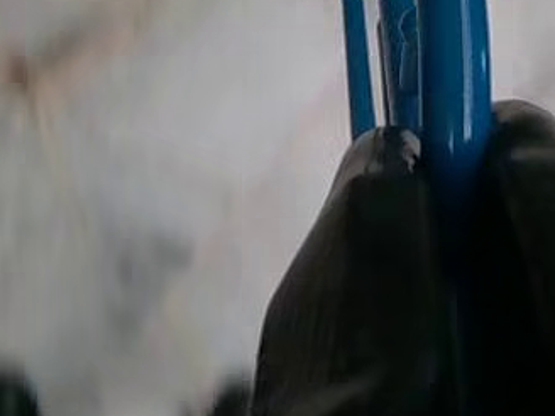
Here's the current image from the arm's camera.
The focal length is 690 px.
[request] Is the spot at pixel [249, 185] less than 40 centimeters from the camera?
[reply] no
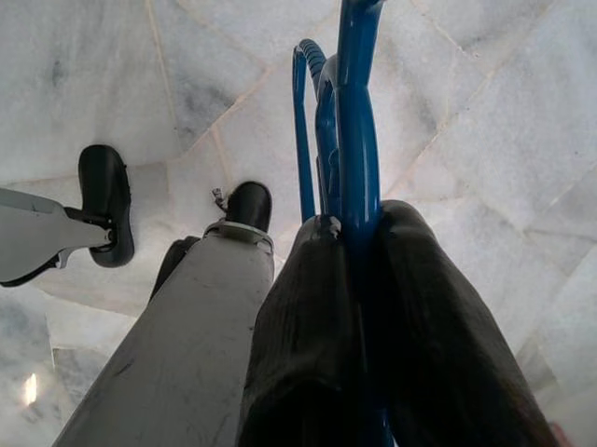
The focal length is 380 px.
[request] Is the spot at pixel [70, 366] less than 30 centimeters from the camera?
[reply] no
